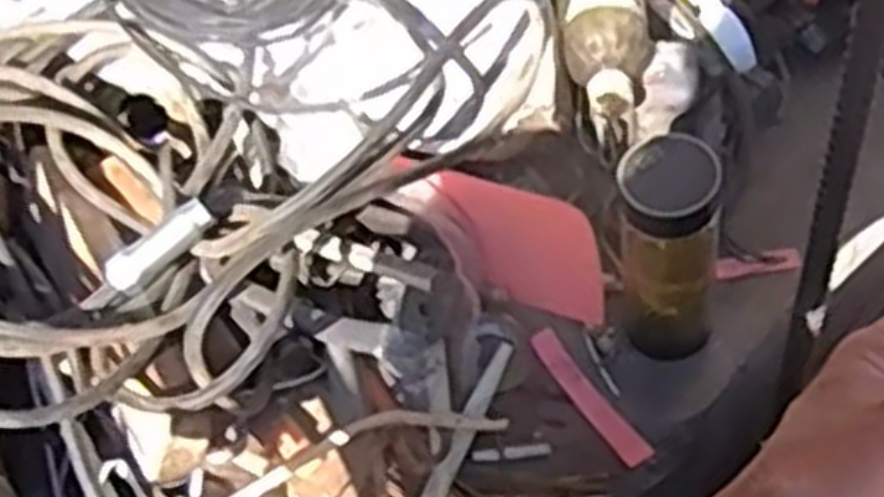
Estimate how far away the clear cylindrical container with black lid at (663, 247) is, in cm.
79.2
